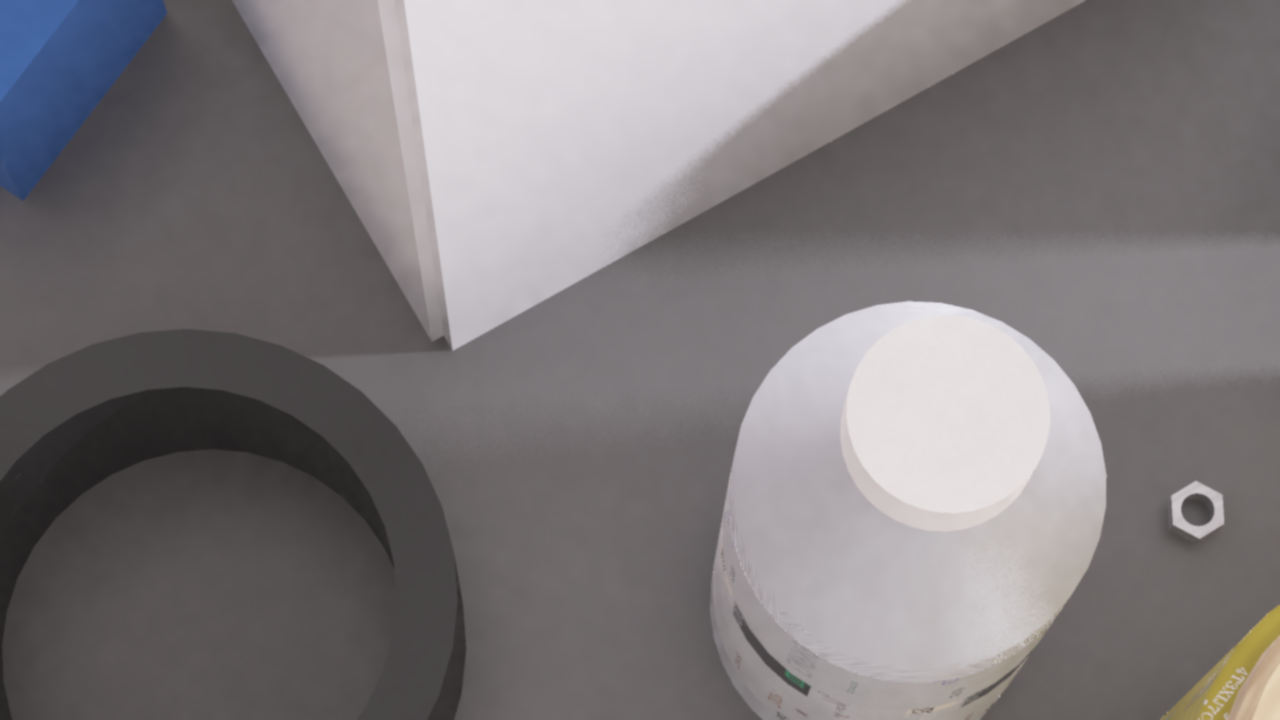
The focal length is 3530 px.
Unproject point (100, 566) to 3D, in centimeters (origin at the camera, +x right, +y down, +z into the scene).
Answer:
(-10.1, 3.9, 66.2)

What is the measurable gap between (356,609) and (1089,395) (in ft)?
0.476

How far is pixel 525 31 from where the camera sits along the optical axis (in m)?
0.530

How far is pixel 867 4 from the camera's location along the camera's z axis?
2.017ft

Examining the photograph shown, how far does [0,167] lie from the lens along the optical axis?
0.663 m

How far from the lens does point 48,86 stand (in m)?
0.654

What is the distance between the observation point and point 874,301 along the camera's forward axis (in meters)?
0.678

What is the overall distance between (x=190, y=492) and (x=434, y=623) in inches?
3.00

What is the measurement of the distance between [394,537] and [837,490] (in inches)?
4.23

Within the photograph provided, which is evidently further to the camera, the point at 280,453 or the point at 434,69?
the point at 280,453

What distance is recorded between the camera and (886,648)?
55.2cm

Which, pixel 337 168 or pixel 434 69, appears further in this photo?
pixel 337 168

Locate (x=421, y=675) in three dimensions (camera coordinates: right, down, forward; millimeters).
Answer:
(-38, 55, 609)

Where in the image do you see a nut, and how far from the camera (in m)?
(1205, 497), 0.665 m

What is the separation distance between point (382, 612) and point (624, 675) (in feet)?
0.154

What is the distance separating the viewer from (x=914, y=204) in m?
0.683

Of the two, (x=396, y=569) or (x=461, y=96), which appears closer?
(x=461, y=96)

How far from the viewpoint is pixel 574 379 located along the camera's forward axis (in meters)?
0.673
